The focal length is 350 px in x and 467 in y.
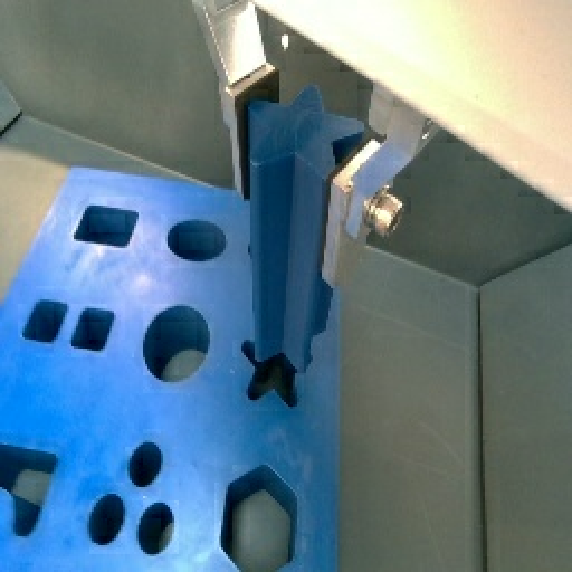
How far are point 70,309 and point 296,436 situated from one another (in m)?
0.164

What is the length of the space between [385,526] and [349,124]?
204 mm

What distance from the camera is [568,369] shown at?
0.776 feet

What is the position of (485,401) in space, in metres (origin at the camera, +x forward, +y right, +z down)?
(0.270, 0.161, 0.068)

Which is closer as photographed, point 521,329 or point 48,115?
point 521,329

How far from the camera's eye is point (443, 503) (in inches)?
9.56

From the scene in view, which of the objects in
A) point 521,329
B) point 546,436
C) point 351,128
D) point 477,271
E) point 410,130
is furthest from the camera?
point 477,271

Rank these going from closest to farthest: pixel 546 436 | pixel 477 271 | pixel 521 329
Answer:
pixel 546 436 → pixel 521 329 → pixel 477 271

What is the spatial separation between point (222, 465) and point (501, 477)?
19.2 centimetres

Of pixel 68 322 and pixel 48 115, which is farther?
pixel 48 115

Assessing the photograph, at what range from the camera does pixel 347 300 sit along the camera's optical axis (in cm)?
31.2

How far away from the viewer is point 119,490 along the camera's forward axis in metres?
0.188

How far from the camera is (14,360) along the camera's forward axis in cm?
21.7

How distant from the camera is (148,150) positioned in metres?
0.369

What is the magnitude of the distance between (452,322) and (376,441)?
0.114 m

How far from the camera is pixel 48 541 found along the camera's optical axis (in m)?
0.176

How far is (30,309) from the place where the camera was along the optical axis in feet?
0.764

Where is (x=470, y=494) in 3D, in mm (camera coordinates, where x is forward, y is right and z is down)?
(247, 136, 112)

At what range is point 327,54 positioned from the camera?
27.6 centimetres

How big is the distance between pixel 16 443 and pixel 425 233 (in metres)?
0.325

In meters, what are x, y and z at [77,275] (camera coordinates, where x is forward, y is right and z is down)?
(0.247, -0.144, -0.005)

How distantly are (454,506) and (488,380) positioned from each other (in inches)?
3.18

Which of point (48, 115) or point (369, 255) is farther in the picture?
point (48, 115)
